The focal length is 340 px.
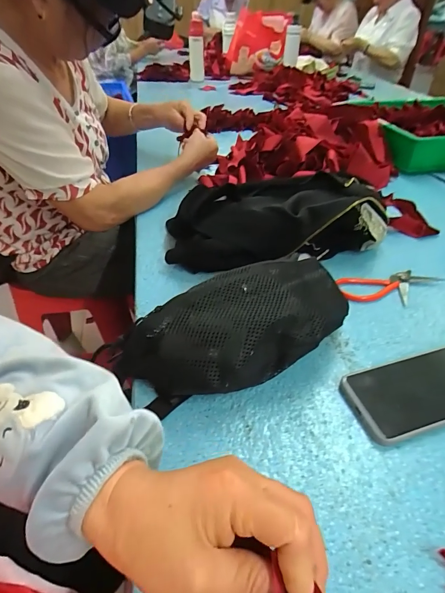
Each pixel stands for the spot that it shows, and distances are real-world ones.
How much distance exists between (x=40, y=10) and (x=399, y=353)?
0.654m

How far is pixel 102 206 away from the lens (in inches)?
23.55

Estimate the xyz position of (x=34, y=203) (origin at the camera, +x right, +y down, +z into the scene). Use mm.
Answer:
(-365, -180, 669)

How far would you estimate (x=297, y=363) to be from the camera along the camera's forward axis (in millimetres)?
392

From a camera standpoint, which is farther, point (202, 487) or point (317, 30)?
point (317, 30)

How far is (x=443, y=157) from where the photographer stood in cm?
77.0

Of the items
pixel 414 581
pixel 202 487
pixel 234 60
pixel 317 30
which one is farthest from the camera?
pixel 317 30

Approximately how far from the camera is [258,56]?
1594 mm

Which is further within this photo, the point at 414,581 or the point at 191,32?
the point at 191,32

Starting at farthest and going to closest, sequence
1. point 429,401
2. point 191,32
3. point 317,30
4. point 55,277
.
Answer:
point 317,30
point 191,32
point 55,277
point 429,401

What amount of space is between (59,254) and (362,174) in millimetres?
625

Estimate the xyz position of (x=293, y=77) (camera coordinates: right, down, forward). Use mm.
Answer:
(274, -849, 1335)

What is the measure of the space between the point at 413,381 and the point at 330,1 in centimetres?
249.9

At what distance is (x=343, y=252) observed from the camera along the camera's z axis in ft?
1.811

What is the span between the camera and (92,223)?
0.608 meters

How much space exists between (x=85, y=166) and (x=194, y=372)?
1.402ft

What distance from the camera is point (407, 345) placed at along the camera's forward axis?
0.412m

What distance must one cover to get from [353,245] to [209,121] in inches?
26.03

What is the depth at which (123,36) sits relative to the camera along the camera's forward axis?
77.39 inches

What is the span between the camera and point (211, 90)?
1448mm

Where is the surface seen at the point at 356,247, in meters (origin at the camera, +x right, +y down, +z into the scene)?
(0.210, -0.076, 0.542)

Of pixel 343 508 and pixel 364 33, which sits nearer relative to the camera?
pixel 343 508
